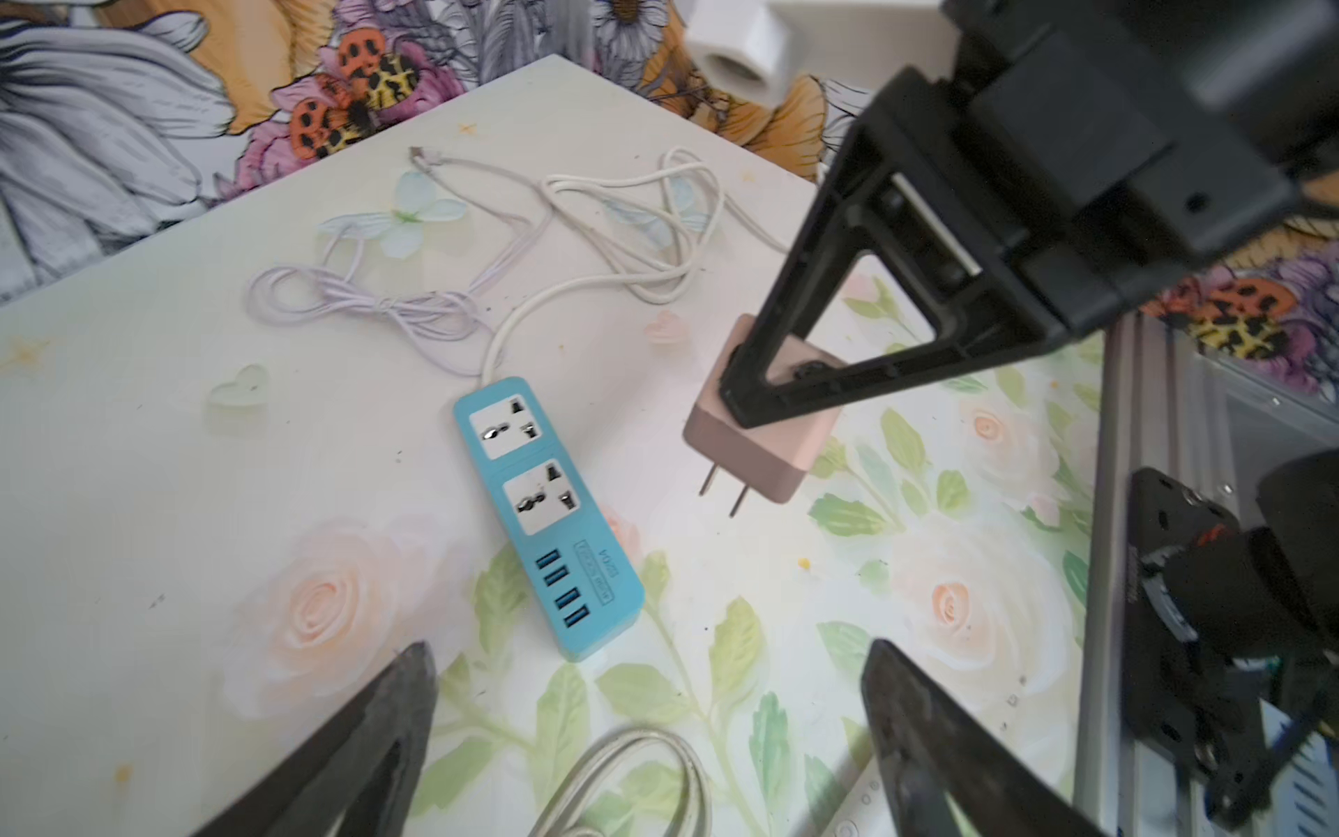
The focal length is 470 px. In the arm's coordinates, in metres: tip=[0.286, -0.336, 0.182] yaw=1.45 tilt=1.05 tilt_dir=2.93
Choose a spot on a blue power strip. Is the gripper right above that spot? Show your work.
Blue power strip: pixel (579, 570)
Where the gripper would land: (603, 707)
Offset right in the image ≈ -0.018 m
Offset up in the image ≈ 0.057 m
Image right, in the arm's axes = (cos(yaw), sin(yaw)) = (cos(1.45), sin(1.45)) = (0.121, 0.993)
Image up, in the arm's axes = (-sin(yaw), cos(yaw)) = (-0.993, 0.121)
Move = offset right × image right + offset up × image up = -0.018 × (0.121, 0.993) + 0.057 × (-0.993, 0.121) = (-0.059, -0.011) m
New position = tip + move = (0.286, -0.336) + (-0.059, -0.011) = (0.227, -0.347) m
Length of the move = √((-0.059)² + (-0.011)²) = 0.060 m
Lined up (within 0.02 m)? 0.060 ≥ 0.02, so no
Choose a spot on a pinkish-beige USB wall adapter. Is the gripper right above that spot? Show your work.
Pinkish-beige USB wall adapter: pixel (769, 455)
Where the gripper would land: (603, 707)
Offset right in the image ≈ 0.038 m
Offset up in the image ≈ 0.057 m
Image right, in the arm's axes = (cos(yaw), sin(yaw)) = (cos(1.45), sin(1.45)) = (0.121, 0.993)
Image up, in the arm's axes = (-sin(yaw), cos(yaw)) = (-0.993, 0.121)
Move = offset right × image right + offset up × image up = 0.038 × (0.121, 0.993) + 0.057 × (-0.993, 0.121) = (-0.052, 0.045) m
New position = tip + move = (0.286, -0.336) + (-0.052, 0.045) = (0.234, -0.291) m
Length of the move = √((-0.052)² + 0.045²) = 0.069 m
Lined up (within 0.02 m)? 0.069 ≥ 0.02, so no
